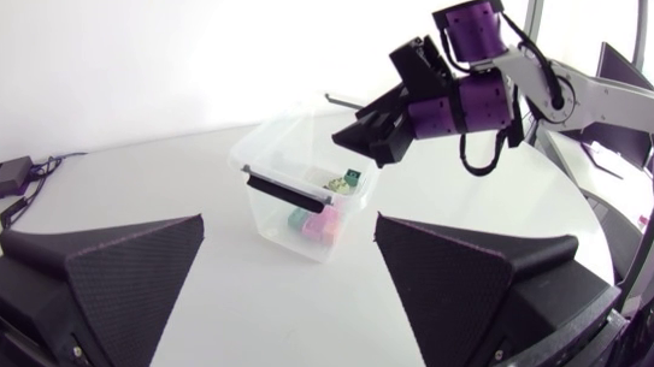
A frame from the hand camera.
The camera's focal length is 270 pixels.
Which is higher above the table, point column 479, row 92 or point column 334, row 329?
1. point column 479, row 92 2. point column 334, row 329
1
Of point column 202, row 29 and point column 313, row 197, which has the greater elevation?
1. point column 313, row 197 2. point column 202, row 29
2
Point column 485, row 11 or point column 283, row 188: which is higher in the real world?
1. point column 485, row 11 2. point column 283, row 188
1
